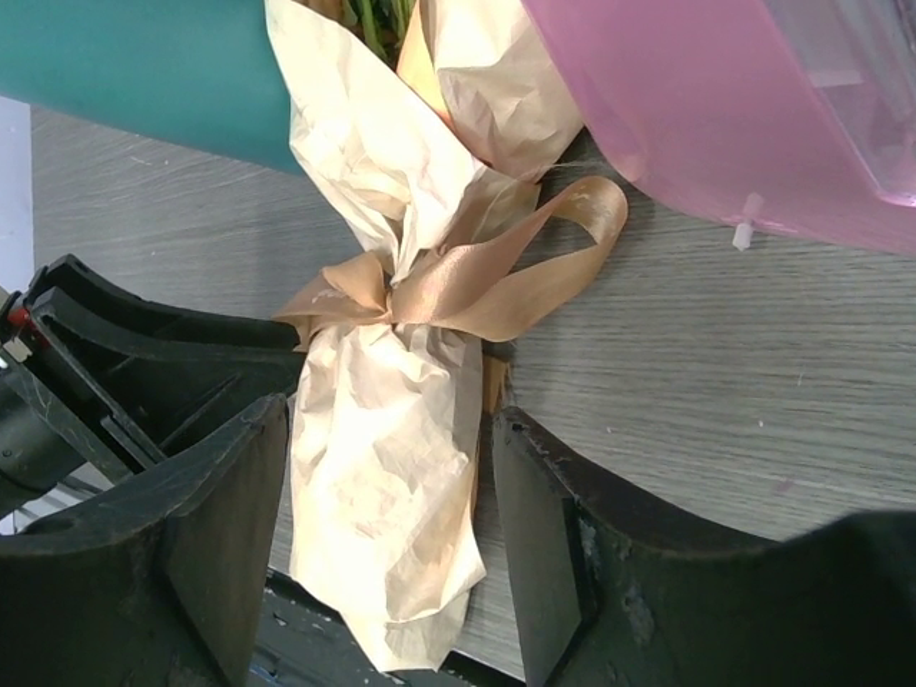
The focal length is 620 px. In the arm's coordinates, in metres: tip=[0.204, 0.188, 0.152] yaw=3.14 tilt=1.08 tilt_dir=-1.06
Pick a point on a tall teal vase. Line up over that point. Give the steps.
Tall teal vase: pixel (158, 67)
Where the gripper would land: (626, 386)
Error right in the image ≈ -0.140 m
Error up in the image ≈ 0.130 m
Image right, in the arm's axes = (cos(yaw), sin(yaw)) = (cos(3.14), sin(3.14)) = (-1.000, 0.002)
Image up, in the arm's axes = (-sin(yaw), cos(yaw)) = (-0.002, -1.000)
Move = error right * image right + error up * image up = -0.140 * (-1.000, 0.002) + 0.130 * (-0.002, -1.000) = (0.140, -0.130) m
Goal = tip + move = (0.204, 0.188) + (0.140, -0.130) = (0.344, 0.058) m
Length of the move = sqrt(0.140^2 + (-0.130)^2) = 0.191 m
Lined up to begin with (within 0.02 m)? 0.191 >= 0.02, so no
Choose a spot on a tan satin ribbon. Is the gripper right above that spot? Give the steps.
Tan satin ribbon: pixel (461, 294)
Where the gripper would land: (626, 386)
Error right in the image ≈ -0.024 m
Error up in the image ≈ 0.034 m
Image right, in the arm's axes = (cos(yaw), sin(yaw)) = (cos(3.14), sin(3.14)) = (-1.000, 0.002)
Image up, in the arm's axes = (-sin(yaw), cos(yaw)) = (-0.002, -1.000)
Move = error right * image right + error up * image up = -0.024 * (-1.000, 0.002) + 0.034 * (-0.002, -1.000) = (0.024, -0.034) m
Goal = tip + move = (0.204, 0.188) + (0.024, -0.034) = (0.228, 0.154) m
Length of the move = sqrt(0.024^2 + (-0.034)^2) = 0.042 m
Lined up (within 0.02 m)? 0.042 >= 0.02, so no
